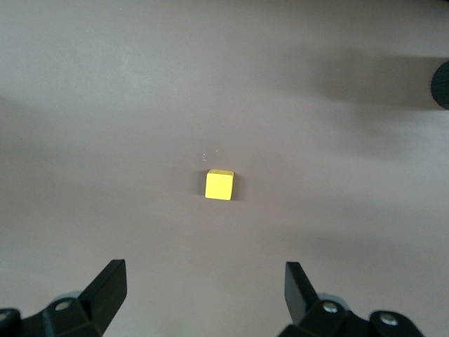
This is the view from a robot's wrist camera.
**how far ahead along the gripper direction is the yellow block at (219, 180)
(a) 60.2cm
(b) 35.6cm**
b

